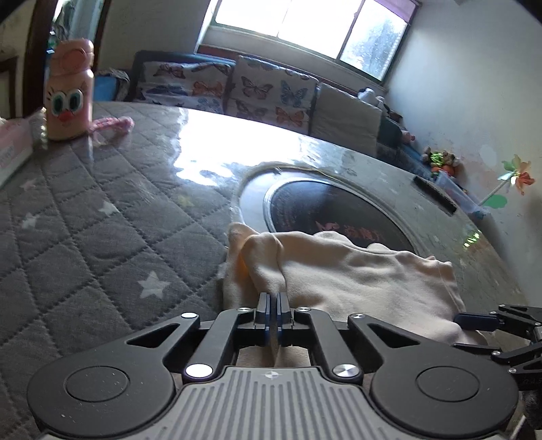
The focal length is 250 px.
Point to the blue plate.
not in the image
is the table at <85, 230> closer than 270 millimetres to the camera
yes
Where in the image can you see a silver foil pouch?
silver foil pouch not found
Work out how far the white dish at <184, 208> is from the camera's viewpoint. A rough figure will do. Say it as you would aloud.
can't see any white dish
